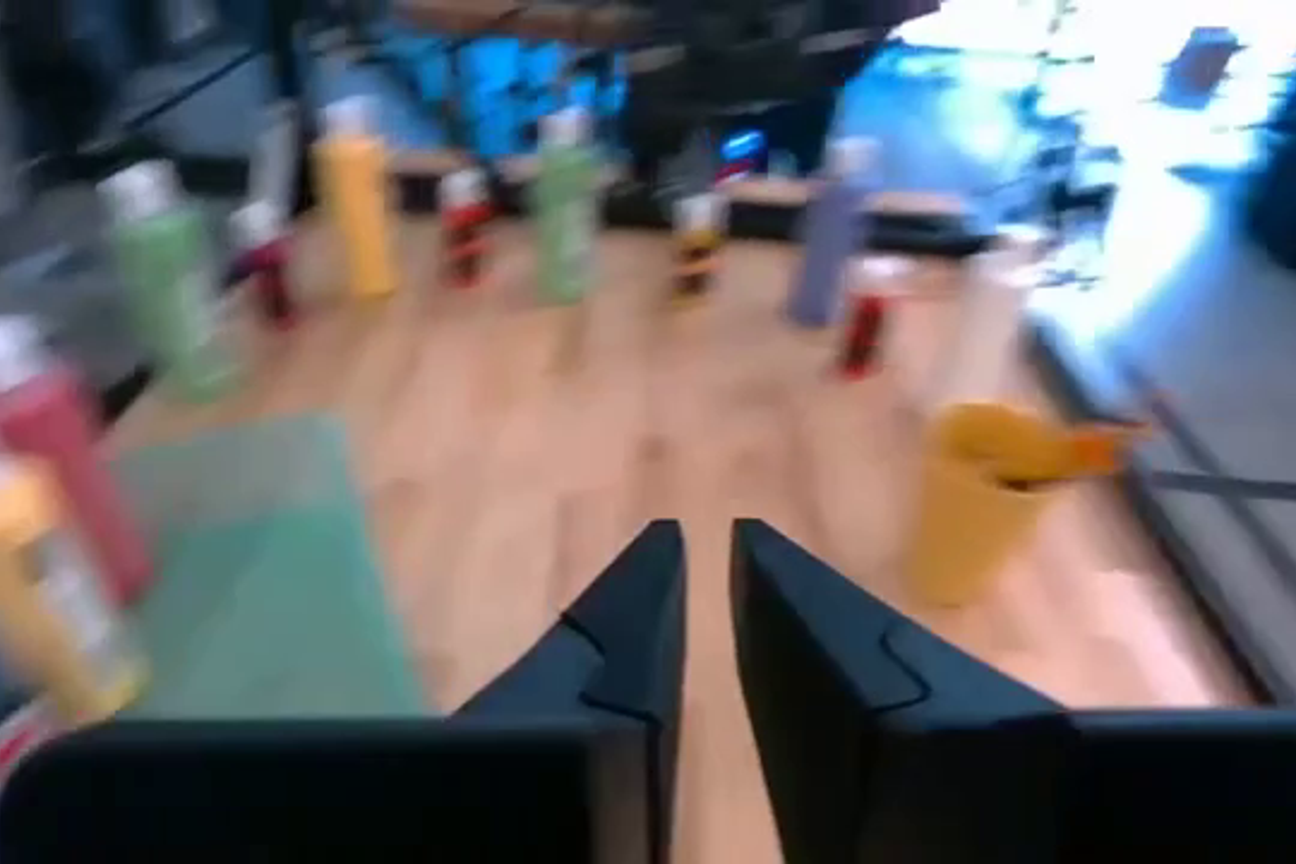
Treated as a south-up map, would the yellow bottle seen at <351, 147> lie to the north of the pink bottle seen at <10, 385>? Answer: No
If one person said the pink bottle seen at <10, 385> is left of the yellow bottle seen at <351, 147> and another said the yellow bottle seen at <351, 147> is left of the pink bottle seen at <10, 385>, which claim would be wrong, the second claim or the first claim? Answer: The second claim
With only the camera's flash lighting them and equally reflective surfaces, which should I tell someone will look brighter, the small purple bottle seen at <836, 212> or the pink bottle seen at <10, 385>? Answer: The pink bottle
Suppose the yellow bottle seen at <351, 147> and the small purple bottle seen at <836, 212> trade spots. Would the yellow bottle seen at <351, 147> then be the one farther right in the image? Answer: Yes
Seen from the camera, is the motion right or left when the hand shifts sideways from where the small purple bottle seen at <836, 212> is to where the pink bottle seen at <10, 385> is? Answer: Left
